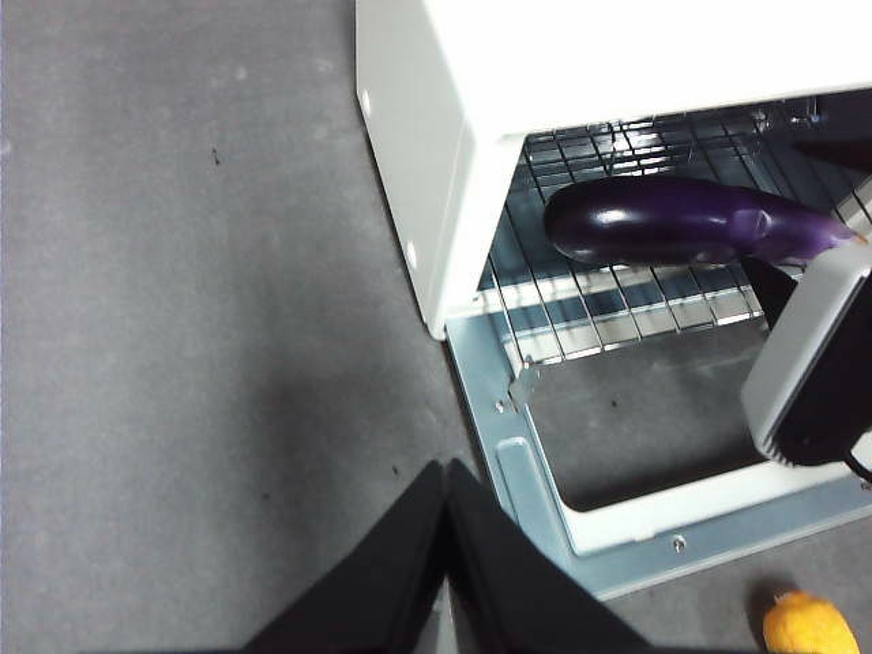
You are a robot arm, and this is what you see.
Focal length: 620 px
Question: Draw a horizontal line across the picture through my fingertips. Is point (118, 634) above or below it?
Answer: below

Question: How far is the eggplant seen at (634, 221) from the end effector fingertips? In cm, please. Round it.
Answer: 22 cm

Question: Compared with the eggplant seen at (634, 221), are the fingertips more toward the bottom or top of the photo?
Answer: bottom

